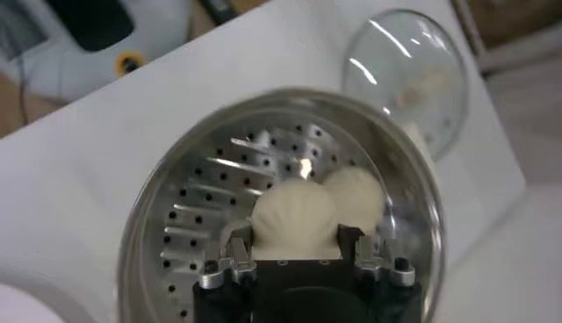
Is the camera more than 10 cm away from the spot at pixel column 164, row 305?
Yes
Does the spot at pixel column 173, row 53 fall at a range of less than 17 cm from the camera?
No
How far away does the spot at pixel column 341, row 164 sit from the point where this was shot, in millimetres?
About 328 mm.
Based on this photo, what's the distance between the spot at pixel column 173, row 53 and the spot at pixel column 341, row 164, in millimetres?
Around 295 mm.
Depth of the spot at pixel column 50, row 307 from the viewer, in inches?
13.7 in from the camera.
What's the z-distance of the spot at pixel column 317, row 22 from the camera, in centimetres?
Estimated at 49.4 cm.
